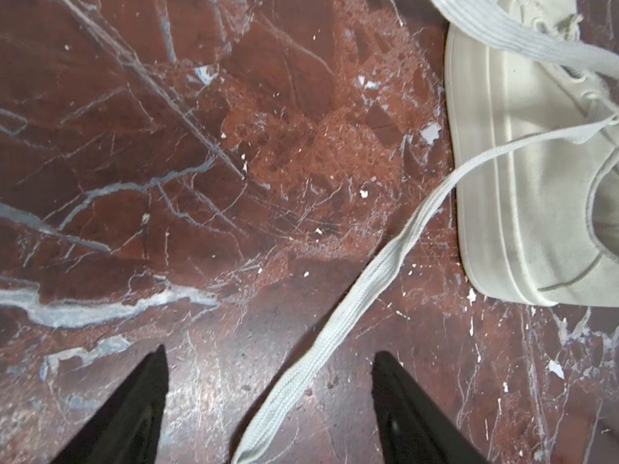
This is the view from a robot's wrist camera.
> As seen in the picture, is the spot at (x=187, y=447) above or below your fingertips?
In the picture, the spot at (x=187, y=447) is below the fingertips.
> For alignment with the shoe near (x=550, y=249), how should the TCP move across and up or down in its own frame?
To line the gripper up with the shoe near (x=550, y=249) in its own frame, it should move 17.9 cm to the right and 3.6 cm down.
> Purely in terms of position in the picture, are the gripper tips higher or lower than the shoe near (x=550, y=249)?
In the picture, the gripper tips appear lower than the shoe near (x=550, y=249).
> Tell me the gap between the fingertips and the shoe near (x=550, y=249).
Measured from the fingertips, the shoe near (x=550, y=249) is 20.9 cm away.
